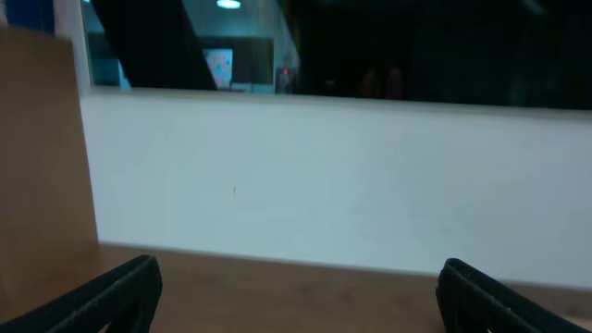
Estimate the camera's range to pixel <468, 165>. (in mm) 628 millimeters
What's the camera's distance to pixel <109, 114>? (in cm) 67.7 centimeters
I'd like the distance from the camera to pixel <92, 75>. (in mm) 670 millimeters
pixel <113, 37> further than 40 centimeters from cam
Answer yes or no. yes
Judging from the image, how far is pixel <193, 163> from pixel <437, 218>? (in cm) 56.3 centimeters
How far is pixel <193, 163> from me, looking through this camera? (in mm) 687 millimeters
